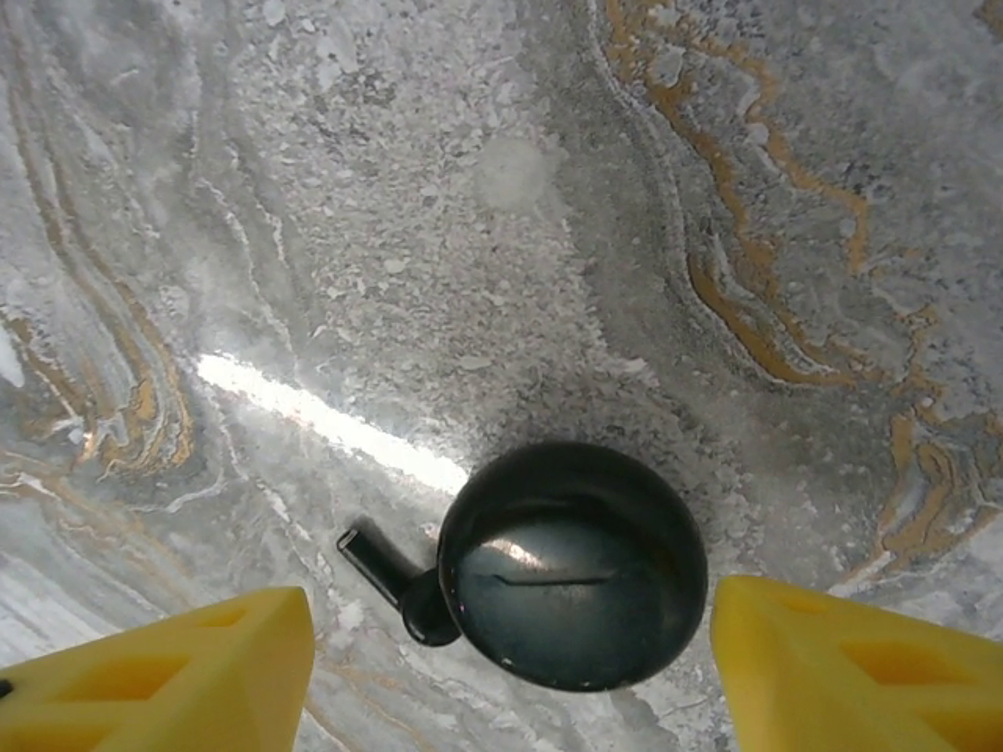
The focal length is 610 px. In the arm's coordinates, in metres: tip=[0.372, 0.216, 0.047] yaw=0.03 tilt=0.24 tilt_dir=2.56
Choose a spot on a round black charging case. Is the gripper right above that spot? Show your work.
Round black charging case: pixel (572, 566)
Going straight down, the gripper lands at: (524, 560)
Error right in the picture: about 0.008 m
Error up in the picture: about 0.000 m
Picture right, in the arm's axes = (cos(yaw), sin(yaw)) = (cos(0.03), sin(0.03)) = (1.000, 0.030)
Picture up, in the arm's axes = (-sin(yaw), cos(yaw)) = (-0.030, 1.000)
Move = error right * picture right + error up * picture up = 0.008 * (1.000, 0.030) + 0.000 * (-0.030, 1.000) = (0.008, 0.000) m
Target = tip + move = (0.372, 0.216) + (0.008, 0.000) = (0.380, 0.216) m
Length of the move = sqrt(0.008^2 + 0.000^2) = 0.008 m
Lined up (within 0.02 m)? 0.008 < 0.02, so yes
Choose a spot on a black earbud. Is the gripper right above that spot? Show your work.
Black earbud: pixel (394, 585)
Going straight down, the gripper lands at: (524, 560)
Error right in the picture: about -0.032 m
Error up in the picture: about -0.020 m
Picture right, in the arm's axes = (cos(yaw), sin(yaw)) = (cos(0.03), sin(0.03)) = (1.000, 0.030)
Picture up, in the arm's axes = (-sin(yaw), cos(yaw)) = (-0.030, 1.000)
Move = error right * picture right + error up * picture up = -0.032 * (1.000, 0.030) + (-0.020) * (-0.030, 1.000) = (-0.031, -0.021) m
Target = tip + move = (0.372, 0.216) + (-0.031, -0.021) = (0.341, 0.195) m
Length of the move = sqrt((-0.031)^2 + (-0.021)^2) = 0.037 m
Lined up (within 0.02 m)? 0.037 >= 0.02, so no
